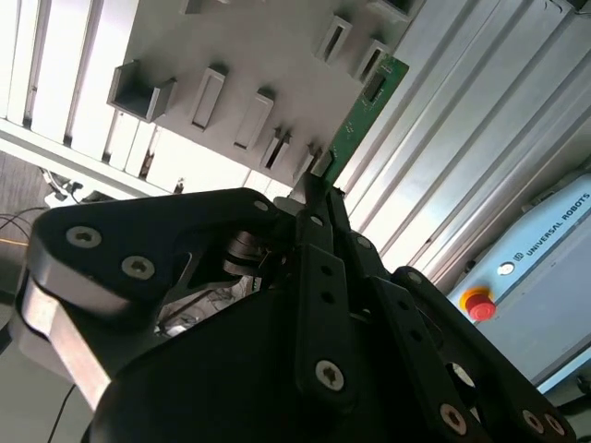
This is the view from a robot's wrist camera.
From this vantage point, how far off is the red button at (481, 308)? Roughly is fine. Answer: 0.39 m.
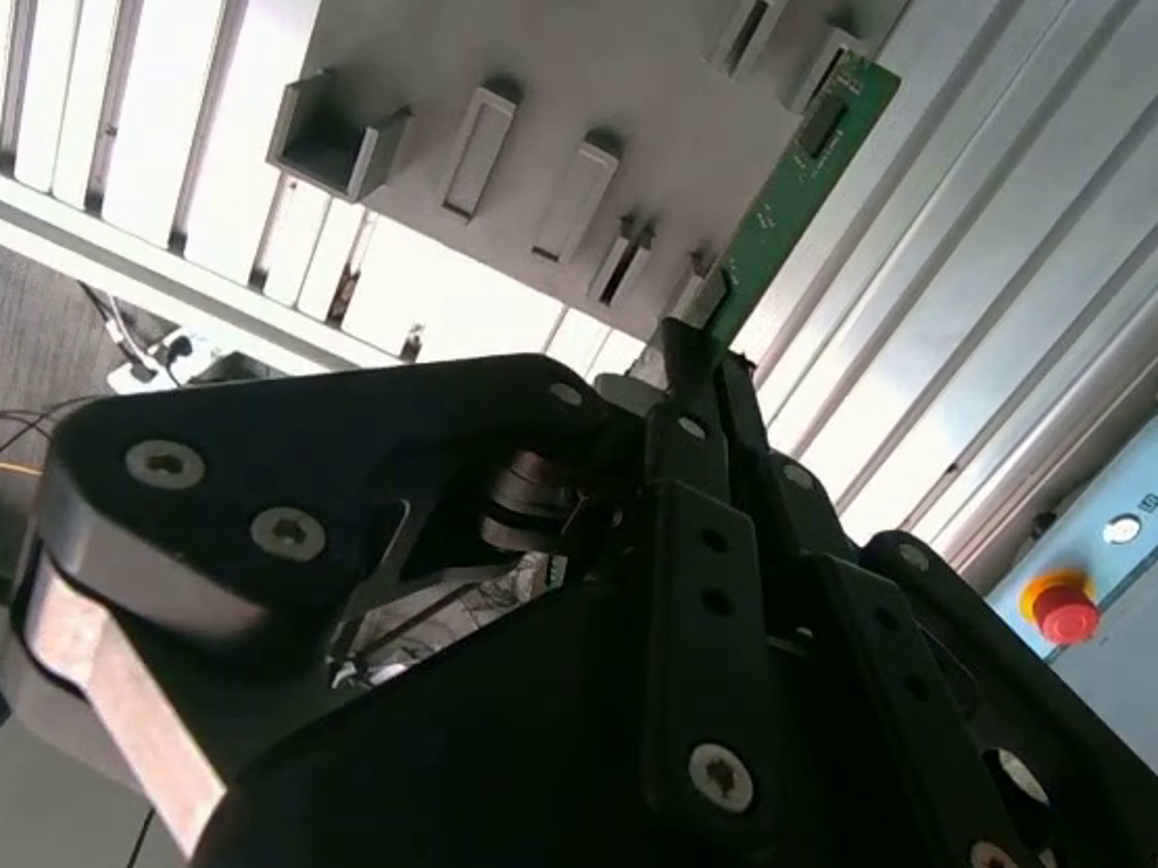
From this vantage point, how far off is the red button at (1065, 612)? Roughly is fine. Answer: 0.40 m.
